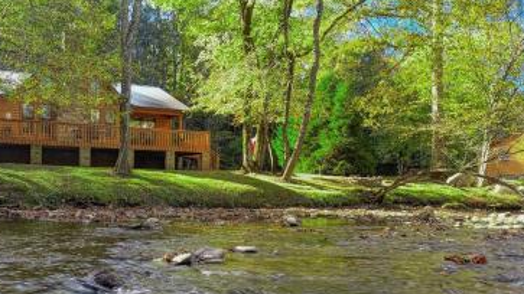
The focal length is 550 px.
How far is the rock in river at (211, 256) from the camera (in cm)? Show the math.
Opposite edges: (193, 255), (225, 255)
Actual size ≈ 40.4 cm
Size in pixels = 225 - 193 = 32 px
Depth = focal length · actual size / size in pixels = 550 · 40.4 / 32 = 694.4 cm
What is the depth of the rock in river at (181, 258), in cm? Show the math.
Opposite edges: (169, 260), (192, 259)
Actual size ≈ 26.7 cm
Size in pixels = √((192 - 169)² + (260 - 259)²) = 23 px
Depth = focal length · actual size / size in pixels = 550 · 26.7 / 23 = 638.5 cm
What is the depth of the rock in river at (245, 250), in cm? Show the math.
Opposite edges: (229, 249), (258, 249)
Actual size ≈ 39.2 cm
Size in pixels = 258 - 229 = 29 px
Depth = focal length · actual size / size in pixels = 550 · 39.2 / 29 = 743.4 cm
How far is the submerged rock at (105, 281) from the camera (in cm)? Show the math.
Opposite edges: (93, 274), (120, 286)
Actual size ≈ 27.5 cm
Size in pixels = √((120 - 93)² + (286 - 274)²) = 30 px
Depth = focal length · actual size / size in pixels = 550 · 27.5 / 30 = 504.2 cm
